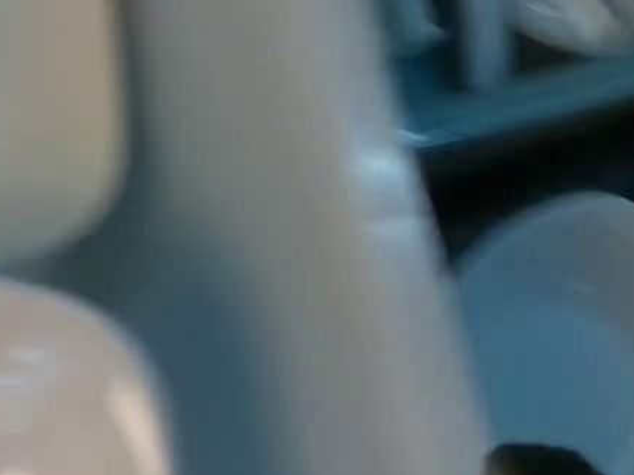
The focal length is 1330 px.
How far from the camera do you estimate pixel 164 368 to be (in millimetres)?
382

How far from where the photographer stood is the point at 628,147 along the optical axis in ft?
1.74

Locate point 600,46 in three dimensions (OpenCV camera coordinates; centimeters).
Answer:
(10.5, -7.2, 51.4)

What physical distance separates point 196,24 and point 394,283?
9.6cm

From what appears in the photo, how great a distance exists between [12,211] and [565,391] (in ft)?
0.75

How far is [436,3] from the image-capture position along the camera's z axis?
51.1 centimetres

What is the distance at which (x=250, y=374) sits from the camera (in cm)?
34.4

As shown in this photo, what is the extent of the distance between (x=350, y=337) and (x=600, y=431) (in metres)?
0.20

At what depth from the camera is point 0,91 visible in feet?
1.14

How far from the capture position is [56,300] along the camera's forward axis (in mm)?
268

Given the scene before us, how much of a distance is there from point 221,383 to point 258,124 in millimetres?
73

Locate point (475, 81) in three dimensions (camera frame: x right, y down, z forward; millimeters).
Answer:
(58, -58, 505)

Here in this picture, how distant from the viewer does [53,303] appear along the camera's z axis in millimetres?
268

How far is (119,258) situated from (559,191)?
0.19 m

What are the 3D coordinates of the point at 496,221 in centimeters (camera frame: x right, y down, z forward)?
(6.4, -0.6, 49.2)

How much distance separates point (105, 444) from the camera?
270 millimetres

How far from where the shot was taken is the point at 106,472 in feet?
0.88

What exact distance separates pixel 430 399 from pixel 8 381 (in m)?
0.09
